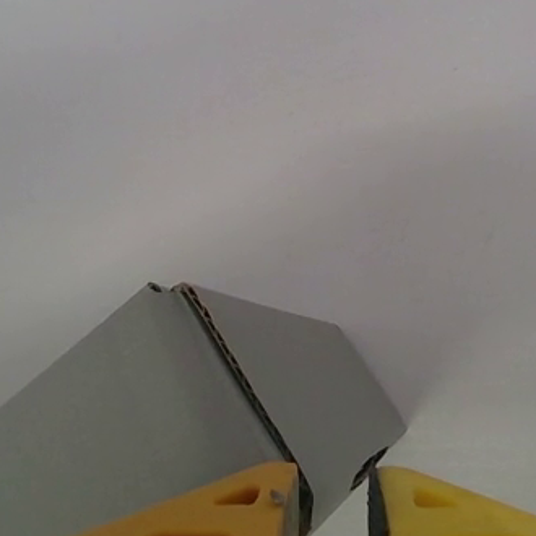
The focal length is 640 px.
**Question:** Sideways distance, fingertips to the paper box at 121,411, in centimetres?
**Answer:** Left: 4.0 cm

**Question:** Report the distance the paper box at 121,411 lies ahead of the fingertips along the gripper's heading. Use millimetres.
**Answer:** 24 mm

